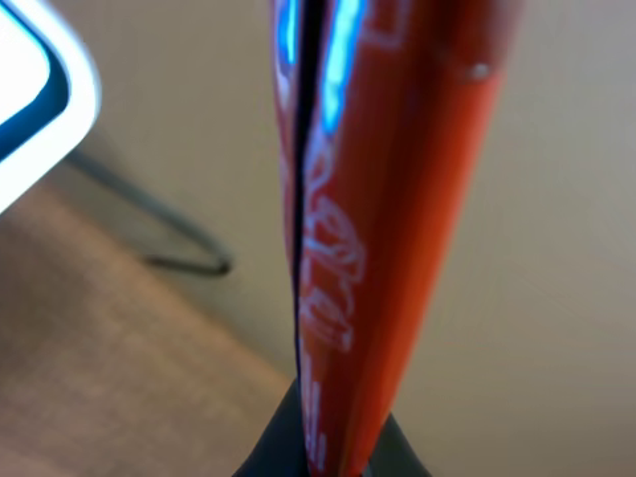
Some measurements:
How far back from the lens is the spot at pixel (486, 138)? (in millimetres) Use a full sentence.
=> The distance between the lens and the spot at pixel (486, 138) is 177 millimetres.
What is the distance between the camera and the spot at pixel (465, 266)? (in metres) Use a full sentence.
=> The camera is separated from the spot at pixel (465, 266) by 0.219 metres.
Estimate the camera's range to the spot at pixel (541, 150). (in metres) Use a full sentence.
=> The camera sees the spot at pixel (541, 150) at a depth of 0.176 metres.
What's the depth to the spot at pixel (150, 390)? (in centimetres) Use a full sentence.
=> In this image, the depth of the spot at pixel (150, 390) is roughly 19.9 centimetres.
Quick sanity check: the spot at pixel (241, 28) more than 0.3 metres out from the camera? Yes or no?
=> No
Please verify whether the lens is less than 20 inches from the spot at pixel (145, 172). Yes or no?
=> Yes
